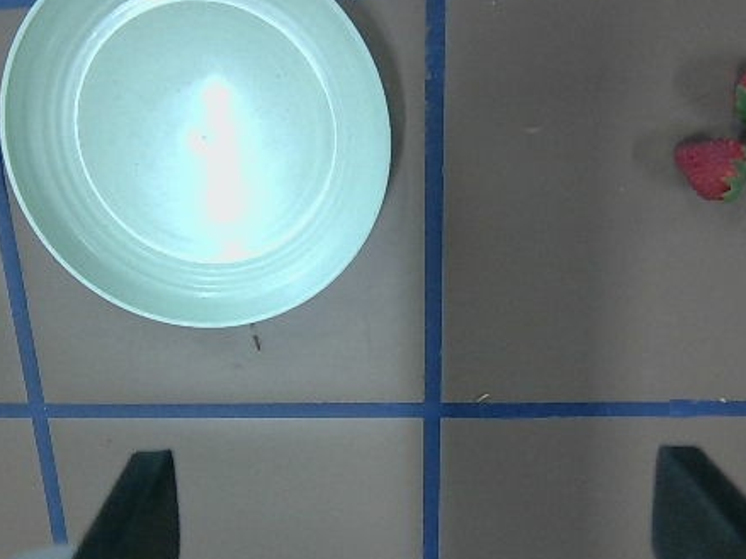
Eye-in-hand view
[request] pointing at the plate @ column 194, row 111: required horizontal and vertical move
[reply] Left by 101 millimetres and up by 66 millimetres.
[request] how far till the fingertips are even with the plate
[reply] 268 millimetres.
